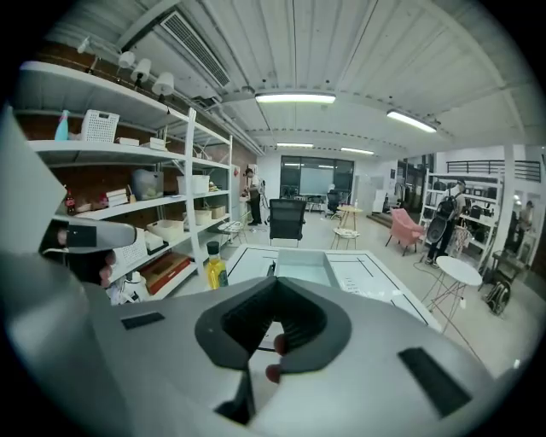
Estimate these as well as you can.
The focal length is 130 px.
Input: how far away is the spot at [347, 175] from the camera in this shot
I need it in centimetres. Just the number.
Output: 474
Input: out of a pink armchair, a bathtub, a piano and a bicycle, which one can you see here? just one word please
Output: armchair
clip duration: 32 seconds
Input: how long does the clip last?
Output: the clip lasts 32 seconds.
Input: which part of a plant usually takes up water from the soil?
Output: the roots
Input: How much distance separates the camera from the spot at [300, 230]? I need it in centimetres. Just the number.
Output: 182
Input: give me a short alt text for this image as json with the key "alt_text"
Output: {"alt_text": "wide-angle view past a gripper into a bright room with white shelves, chairs and small round tables"}
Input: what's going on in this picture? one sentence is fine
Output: a dark-tipped gripper is held near a white table in a bright workshop-like room with shelves, chairs and a few people in the background.
